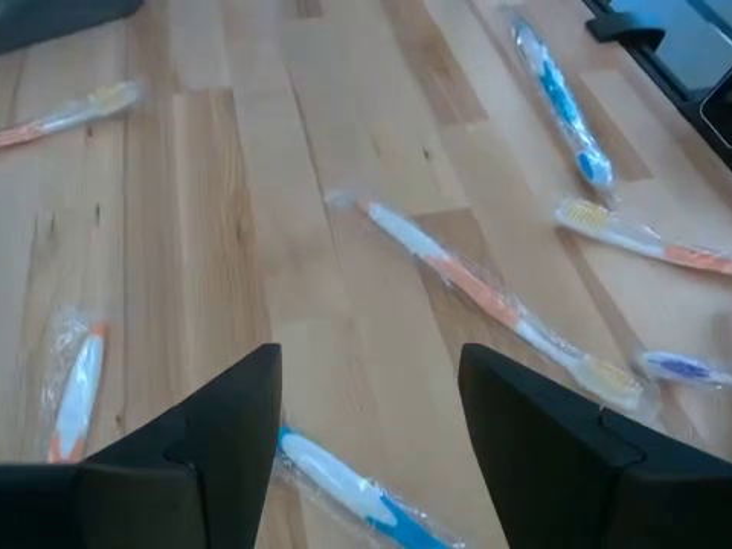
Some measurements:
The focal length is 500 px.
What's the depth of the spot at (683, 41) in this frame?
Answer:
43.2 centimetres
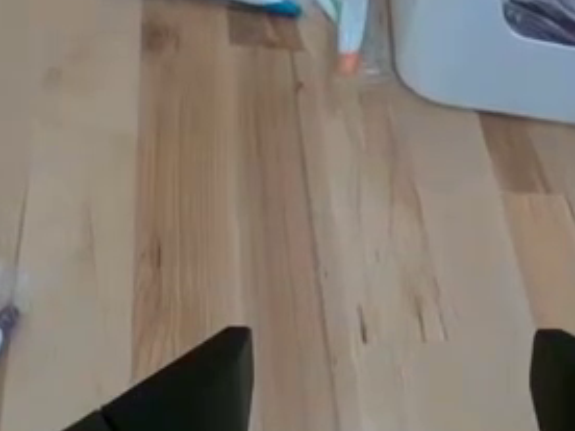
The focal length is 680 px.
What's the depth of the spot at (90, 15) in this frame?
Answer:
34.3 centimetres
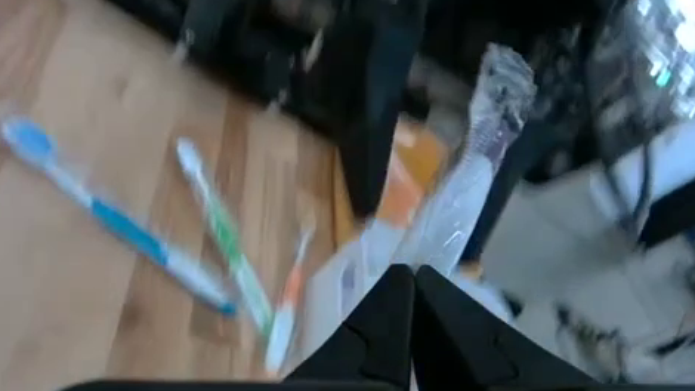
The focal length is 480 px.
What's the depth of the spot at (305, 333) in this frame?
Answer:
37.0 centimetres
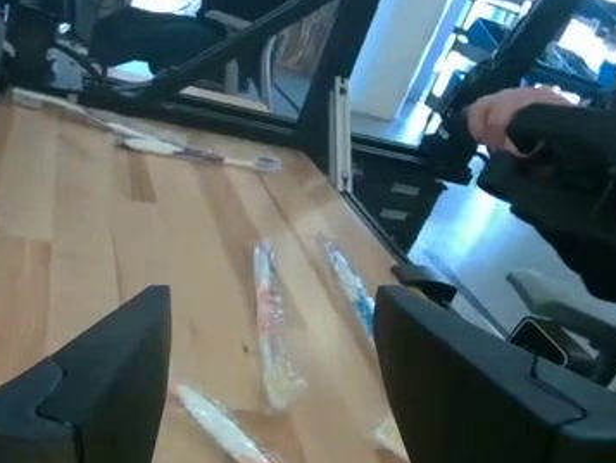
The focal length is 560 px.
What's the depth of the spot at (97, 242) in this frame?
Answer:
39.3 centimetres
